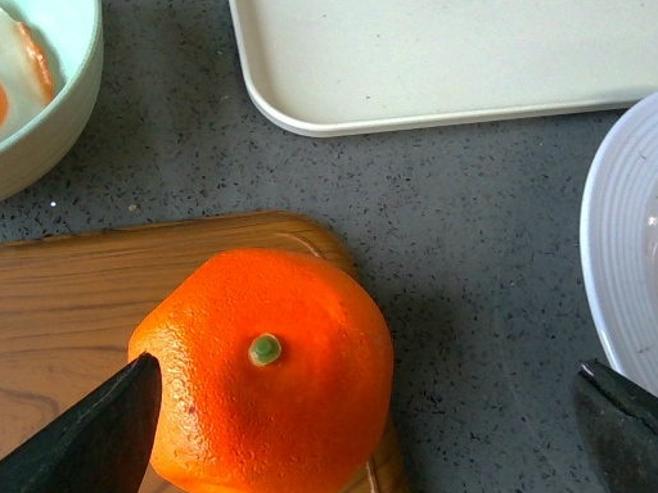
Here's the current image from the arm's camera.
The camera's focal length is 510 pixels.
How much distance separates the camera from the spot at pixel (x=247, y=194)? Maybe 8.6 inches.
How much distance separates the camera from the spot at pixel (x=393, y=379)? Maybe 7.7 inches.
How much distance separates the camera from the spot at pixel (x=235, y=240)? Maybe 7.7 inches.
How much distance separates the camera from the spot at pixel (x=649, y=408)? Maybe 3.2 inches.
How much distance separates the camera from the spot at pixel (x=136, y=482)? Maybe 3.5 inches.
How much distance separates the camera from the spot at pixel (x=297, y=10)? Maybe 10.7 inches.
